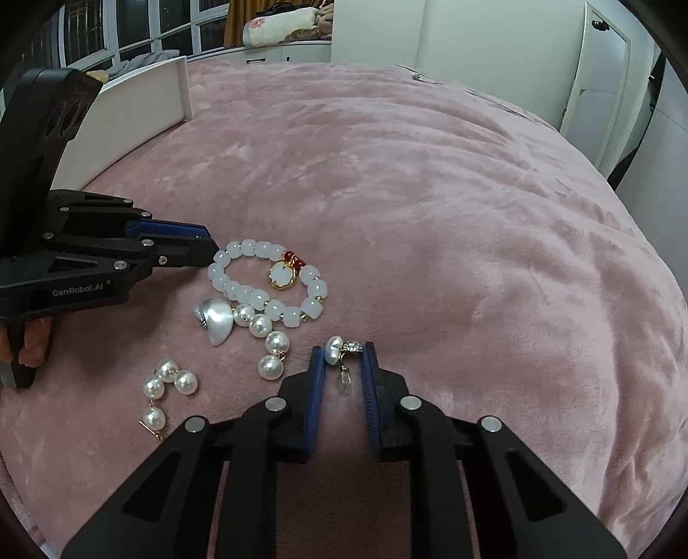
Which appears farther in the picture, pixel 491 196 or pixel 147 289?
pixel 491 196

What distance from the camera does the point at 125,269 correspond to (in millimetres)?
87

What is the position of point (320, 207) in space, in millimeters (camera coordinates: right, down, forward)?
(-15, -51, 165)

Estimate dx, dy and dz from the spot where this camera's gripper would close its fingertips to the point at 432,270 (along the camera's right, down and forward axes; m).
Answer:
(0.045, -0.045, 0.004)

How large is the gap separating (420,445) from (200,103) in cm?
49.2

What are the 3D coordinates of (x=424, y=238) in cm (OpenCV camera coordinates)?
(4.6, -2.8, 14.5)

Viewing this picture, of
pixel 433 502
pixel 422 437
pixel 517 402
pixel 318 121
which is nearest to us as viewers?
pixel 433 502

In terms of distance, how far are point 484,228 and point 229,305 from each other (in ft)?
0.520

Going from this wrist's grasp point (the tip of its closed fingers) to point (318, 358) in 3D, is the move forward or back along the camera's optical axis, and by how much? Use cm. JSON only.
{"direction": "back", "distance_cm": 2.2}

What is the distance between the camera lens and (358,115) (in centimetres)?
26.5

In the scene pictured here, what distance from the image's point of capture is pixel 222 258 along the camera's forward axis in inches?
5.70

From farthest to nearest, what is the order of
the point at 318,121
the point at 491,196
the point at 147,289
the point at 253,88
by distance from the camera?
the point at 253,88 → the point at 318,121 → the point at 491,196 → the point at 147,289

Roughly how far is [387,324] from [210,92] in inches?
19.73

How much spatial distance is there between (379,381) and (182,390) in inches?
3.47

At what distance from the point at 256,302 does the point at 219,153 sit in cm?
17.3

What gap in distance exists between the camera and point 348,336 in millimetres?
118

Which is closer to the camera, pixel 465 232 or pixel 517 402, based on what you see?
pixel 517 402

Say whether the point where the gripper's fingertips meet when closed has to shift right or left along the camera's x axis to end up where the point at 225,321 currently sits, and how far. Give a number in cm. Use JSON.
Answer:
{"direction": "left", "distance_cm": 6.0}

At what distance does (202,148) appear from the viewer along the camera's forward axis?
0.699 ft

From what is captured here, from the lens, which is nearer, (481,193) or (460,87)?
(481,193)

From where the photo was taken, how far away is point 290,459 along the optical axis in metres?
0.064

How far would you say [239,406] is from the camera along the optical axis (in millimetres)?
101

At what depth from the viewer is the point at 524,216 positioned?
16.1 centimetres

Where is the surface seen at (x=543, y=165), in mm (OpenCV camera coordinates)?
(249, -151, 234)

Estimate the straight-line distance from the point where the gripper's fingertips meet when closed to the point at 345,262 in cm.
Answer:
5.0

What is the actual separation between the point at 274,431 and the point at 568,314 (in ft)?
0.535

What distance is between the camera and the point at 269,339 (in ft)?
0.378
